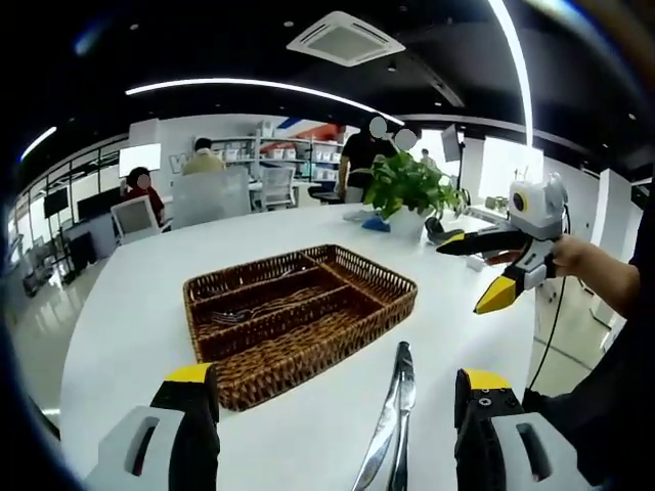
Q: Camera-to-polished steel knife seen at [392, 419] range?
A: 0.19 m
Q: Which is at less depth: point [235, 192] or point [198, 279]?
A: Point [198, 279]
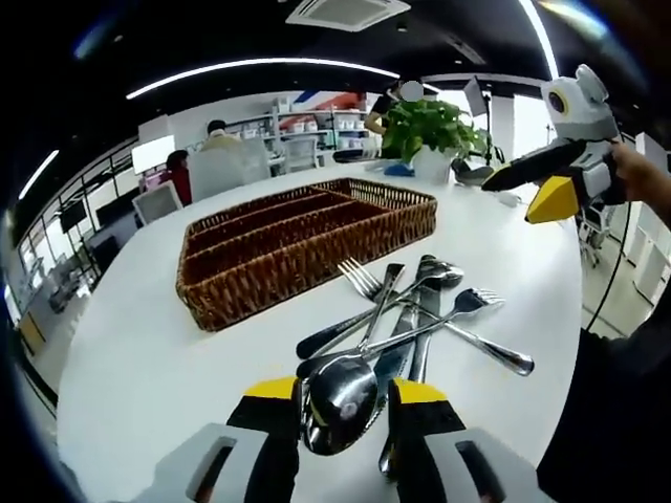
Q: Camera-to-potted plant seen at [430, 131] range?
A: 0.56 m
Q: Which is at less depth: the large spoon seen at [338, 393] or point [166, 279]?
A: The large spoon seen at [338, 393]
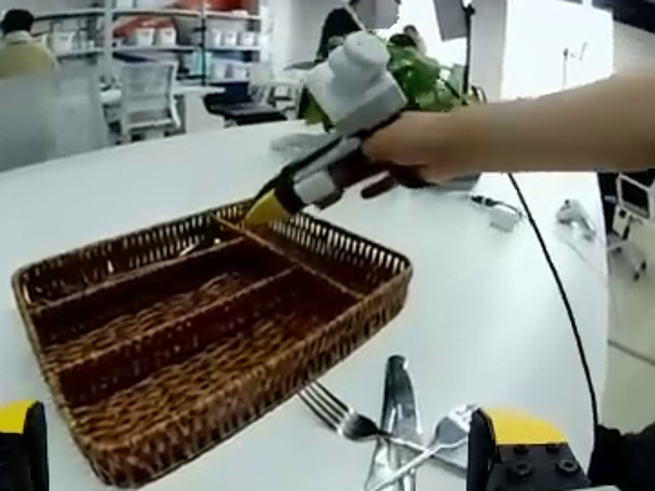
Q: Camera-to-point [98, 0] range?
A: 3.18 m
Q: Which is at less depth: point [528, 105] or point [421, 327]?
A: Point [528, 105]
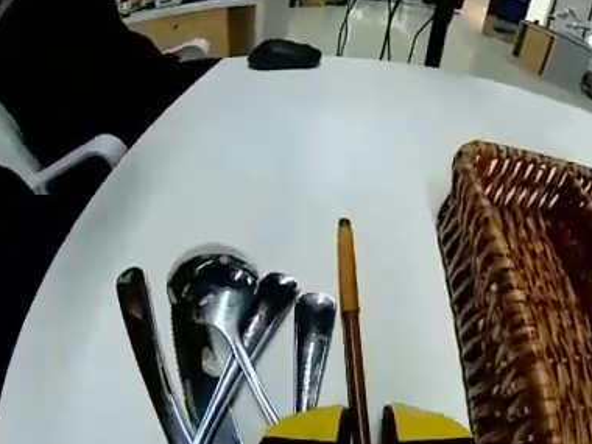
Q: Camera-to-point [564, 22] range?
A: 3.04 m
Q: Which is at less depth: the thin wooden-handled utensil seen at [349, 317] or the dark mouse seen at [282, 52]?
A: The thin wooden-handled utensil
